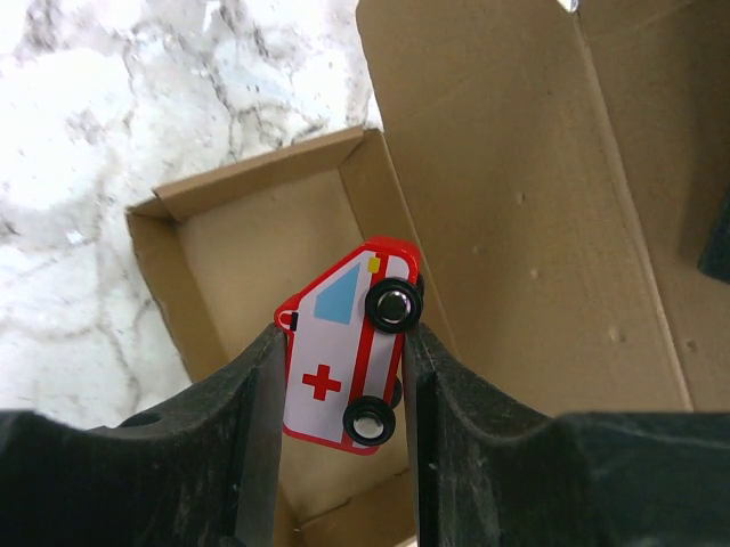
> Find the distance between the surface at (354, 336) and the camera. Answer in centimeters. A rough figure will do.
13
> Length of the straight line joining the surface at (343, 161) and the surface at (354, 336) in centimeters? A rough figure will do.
13
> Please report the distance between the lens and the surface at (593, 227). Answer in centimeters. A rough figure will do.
14
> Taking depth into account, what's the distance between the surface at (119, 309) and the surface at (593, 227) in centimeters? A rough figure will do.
20
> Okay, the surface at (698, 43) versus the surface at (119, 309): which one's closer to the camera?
surface at (698, 43)
